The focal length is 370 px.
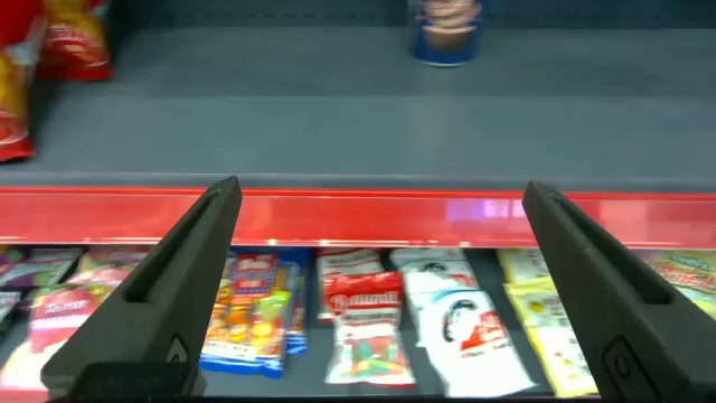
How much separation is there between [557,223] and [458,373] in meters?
0.410

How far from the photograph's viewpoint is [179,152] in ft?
0.779

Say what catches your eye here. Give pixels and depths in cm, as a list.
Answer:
- shelf (335, 123): 26.1 cm
- upright blue can (445, 40): 31.3 cm

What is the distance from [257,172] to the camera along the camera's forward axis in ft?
0.726

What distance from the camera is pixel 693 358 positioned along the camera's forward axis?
6.8 centimetres

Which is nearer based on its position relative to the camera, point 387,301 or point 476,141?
point 476,141

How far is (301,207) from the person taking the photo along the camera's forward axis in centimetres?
21.5

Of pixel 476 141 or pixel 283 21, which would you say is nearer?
pixel 476 141

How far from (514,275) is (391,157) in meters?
0.418

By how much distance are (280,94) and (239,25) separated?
165 mm

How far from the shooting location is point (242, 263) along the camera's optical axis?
1.827 feet

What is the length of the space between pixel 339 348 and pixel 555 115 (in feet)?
1.218

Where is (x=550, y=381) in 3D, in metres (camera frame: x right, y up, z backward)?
(0.245, -0.218, -0.475)

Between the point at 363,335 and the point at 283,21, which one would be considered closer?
the point at 283,21

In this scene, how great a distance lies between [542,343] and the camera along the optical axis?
1.633ft

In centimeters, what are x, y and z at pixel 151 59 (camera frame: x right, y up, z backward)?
(-19.5, 14.1, -34.5)

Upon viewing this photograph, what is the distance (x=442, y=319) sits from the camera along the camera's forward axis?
1.594ft

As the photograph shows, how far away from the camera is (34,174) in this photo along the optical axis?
222 mm
